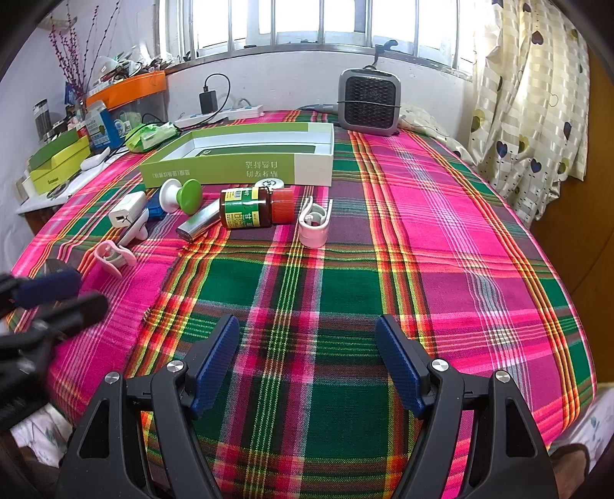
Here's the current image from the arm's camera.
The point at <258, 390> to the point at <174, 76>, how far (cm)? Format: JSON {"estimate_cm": 89.2}
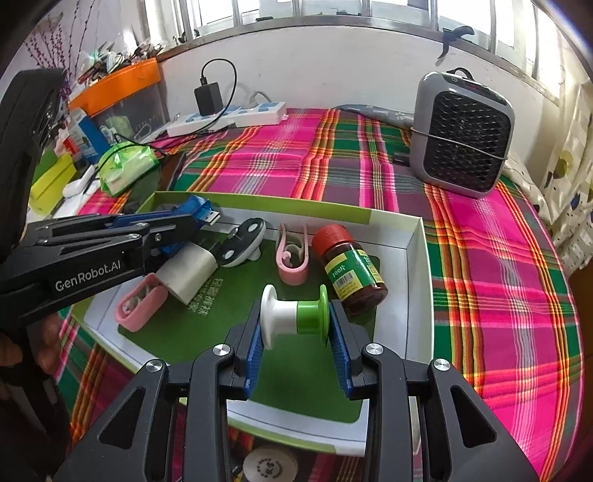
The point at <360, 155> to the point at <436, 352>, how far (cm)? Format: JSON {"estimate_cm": 23.7}
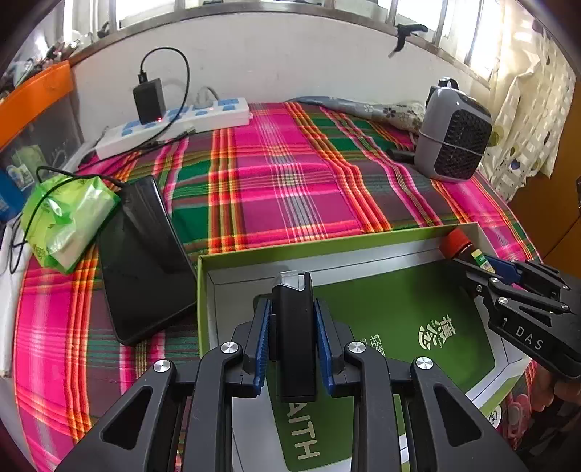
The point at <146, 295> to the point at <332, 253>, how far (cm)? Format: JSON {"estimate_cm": 12.6}
